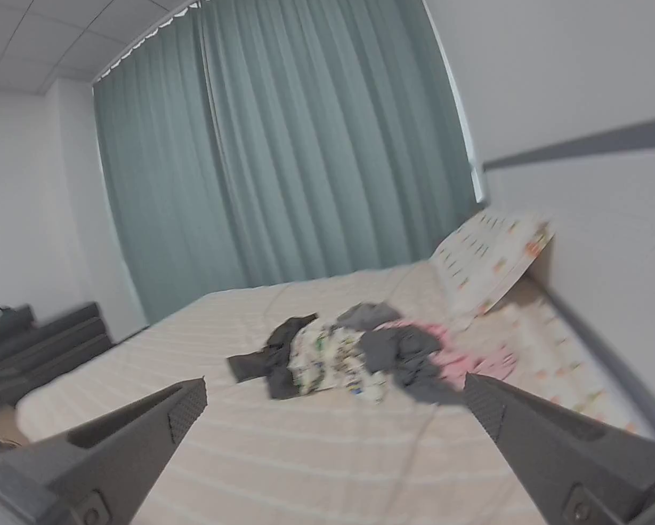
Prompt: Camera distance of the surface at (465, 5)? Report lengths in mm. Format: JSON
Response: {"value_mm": 751}

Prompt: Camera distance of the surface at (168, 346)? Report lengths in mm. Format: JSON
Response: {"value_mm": 1148}

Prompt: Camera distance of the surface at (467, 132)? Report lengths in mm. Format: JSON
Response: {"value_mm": 1469}

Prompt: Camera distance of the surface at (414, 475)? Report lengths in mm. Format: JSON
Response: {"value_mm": 367}

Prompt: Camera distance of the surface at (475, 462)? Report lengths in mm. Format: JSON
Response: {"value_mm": 350}

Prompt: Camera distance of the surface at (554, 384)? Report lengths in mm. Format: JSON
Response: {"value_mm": 420}

